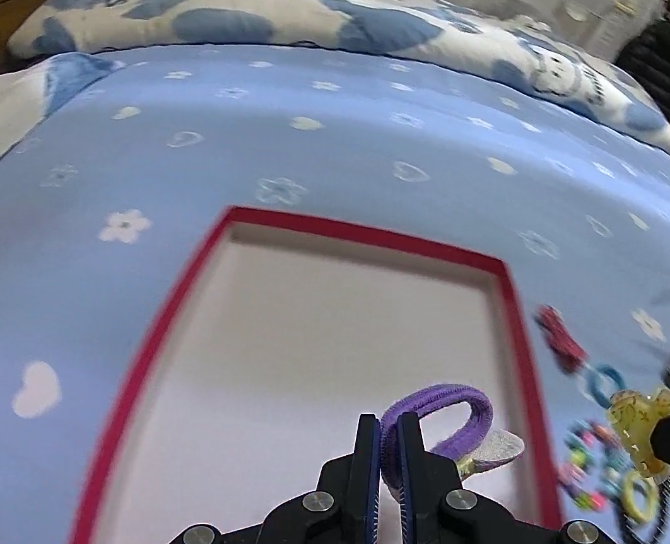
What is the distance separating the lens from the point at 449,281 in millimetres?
276

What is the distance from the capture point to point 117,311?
0.220 metres

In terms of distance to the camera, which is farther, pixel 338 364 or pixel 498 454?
pixel 338 364

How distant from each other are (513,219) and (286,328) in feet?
0.847

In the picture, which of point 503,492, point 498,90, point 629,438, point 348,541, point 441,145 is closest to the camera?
point 348,541

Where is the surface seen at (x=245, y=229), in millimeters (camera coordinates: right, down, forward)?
(-65, -32, 276)

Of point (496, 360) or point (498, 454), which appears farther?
point (496, 360)

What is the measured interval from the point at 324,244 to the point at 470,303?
111mm

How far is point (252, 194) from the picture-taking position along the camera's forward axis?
0.323 metres

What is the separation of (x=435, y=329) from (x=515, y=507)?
0.121 meters

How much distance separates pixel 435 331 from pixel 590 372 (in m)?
0.124

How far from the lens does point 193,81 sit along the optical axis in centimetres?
51.5

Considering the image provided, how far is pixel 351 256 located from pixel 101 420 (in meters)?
0.195

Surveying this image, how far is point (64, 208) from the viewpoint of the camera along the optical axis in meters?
0.287

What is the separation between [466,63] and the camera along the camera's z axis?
773 millimetres

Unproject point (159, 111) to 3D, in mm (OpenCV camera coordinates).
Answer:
(-227, -209, 433)

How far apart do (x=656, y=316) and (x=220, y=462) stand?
0.403 meters

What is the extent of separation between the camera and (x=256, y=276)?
0.257 meters

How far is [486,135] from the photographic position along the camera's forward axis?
51.6 cm

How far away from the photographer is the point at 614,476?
0.169 m

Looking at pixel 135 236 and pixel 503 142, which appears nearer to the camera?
pixel 135 236

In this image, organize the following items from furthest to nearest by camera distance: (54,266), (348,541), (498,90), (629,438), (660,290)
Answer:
1. (498,90)
2. (660,290)
3. (54,266)
4. (629,438)
5. (348,541)

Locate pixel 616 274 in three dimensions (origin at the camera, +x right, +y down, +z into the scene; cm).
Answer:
(28.8, -0.7, 32.9)
